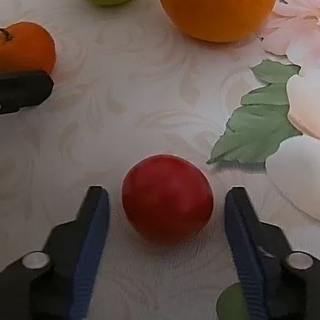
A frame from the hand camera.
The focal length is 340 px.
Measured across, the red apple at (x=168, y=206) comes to 0.030 meters.
